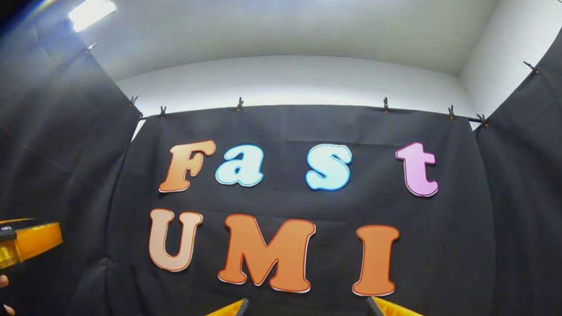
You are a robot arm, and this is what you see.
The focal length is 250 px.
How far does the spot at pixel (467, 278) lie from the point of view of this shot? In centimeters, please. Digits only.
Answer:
56.6
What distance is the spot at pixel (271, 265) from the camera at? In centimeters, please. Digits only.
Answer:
70.2
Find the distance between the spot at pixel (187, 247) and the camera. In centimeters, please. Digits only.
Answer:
80.1
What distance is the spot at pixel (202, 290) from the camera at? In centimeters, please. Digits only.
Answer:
70.8
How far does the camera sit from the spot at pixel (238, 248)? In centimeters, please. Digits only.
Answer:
75.2
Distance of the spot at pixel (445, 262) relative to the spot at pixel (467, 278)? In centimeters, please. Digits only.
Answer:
12.1
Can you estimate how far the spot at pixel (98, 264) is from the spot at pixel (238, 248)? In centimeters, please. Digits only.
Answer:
73.0
